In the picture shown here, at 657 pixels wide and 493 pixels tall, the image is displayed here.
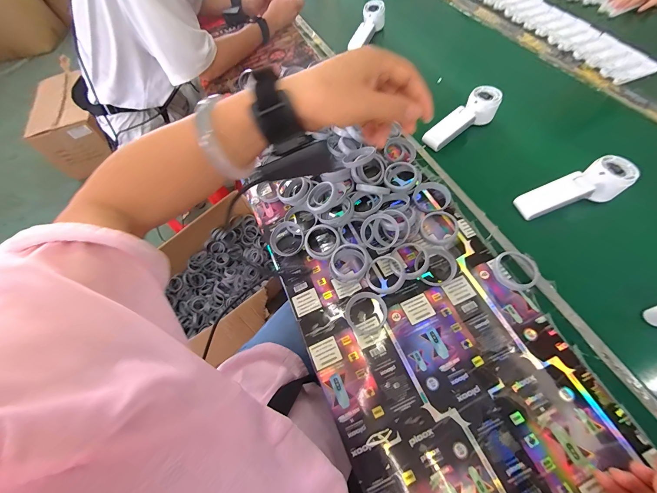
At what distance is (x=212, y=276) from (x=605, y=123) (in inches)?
60.41

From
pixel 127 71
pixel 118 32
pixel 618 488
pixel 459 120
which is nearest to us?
pixel 618 488

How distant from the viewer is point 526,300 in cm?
39.8

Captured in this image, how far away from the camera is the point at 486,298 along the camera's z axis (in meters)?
0.409

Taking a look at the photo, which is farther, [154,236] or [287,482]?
[154,236]

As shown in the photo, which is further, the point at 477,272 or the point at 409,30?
the point at 409,30

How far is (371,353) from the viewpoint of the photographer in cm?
39.1

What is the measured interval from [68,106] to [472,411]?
2.274m

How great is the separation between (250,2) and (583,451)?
1222 mm

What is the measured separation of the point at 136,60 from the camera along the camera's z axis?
2.342 feet

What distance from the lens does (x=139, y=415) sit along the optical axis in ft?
0.441

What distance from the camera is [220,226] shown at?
1.190m

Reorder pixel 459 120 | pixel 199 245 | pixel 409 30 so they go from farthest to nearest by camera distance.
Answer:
pixel 409 30
pixel 199 245
pixel 459 120

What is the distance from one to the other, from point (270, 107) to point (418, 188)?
34.3 centimetres

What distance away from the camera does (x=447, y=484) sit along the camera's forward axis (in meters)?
0.319

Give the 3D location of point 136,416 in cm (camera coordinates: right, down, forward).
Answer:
(-9.0, 8.0, 13.4)

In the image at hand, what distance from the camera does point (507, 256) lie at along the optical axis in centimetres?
43.2

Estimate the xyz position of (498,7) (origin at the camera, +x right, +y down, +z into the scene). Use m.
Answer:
(0.456, -0.640, 0.759)

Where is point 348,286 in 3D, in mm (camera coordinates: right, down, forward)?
(31, 62, 444)

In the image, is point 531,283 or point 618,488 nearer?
point 618,488

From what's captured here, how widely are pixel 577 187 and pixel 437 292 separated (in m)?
0.281

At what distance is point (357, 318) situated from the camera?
0.418 m

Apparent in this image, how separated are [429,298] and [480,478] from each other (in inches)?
8.25
